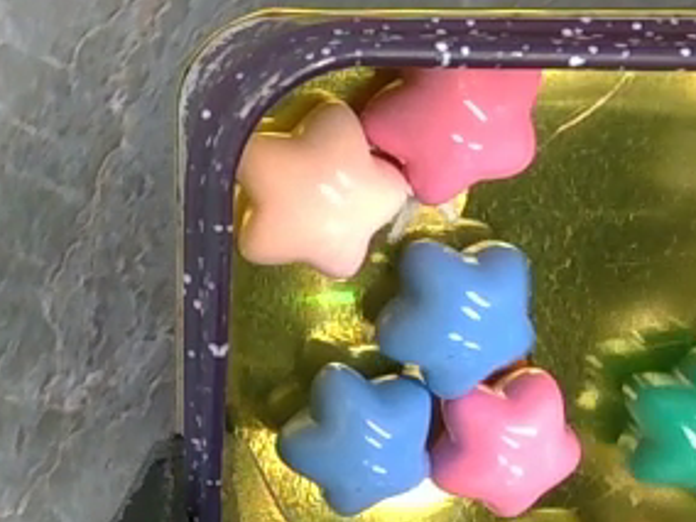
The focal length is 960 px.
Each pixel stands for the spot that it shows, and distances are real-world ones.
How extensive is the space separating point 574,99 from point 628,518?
0.076 metres

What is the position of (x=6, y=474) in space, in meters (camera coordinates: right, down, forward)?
(-0.079, 0.049, 0.210)

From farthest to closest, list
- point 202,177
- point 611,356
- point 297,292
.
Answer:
point 611,356 > point 297,292 > point 202,177

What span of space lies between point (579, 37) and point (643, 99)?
0.055m

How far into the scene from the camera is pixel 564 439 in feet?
0.521

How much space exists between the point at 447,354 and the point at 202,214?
0.061 meters

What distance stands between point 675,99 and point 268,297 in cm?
6.4

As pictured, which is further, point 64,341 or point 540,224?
point 64,341

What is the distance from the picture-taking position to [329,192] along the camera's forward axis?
129 millimetres

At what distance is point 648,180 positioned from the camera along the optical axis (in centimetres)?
15.3

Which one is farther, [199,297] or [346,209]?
[346,209]

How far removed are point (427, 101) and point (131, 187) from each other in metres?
0.094

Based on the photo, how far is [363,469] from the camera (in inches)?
5.81

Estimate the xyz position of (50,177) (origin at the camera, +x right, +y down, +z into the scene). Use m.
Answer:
(-0.064, -0.018, 0.203)

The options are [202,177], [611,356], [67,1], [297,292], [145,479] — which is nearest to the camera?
[202,177]

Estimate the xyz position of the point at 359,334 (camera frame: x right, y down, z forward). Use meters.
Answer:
(0.001, 0.011, 0.149)

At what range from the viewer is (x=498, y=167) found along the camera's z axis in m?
0.135

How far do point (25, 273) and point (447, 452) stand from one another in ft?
0.341

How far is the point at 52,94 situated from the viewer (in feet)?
0.658

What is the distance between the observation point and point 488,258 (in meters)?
0.145

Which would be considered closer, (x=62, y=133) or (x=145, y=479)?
(x=145, y=479)

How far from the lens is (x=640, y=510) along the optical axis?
0.172 m

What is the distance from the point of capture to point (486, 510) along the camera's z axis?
164 mm
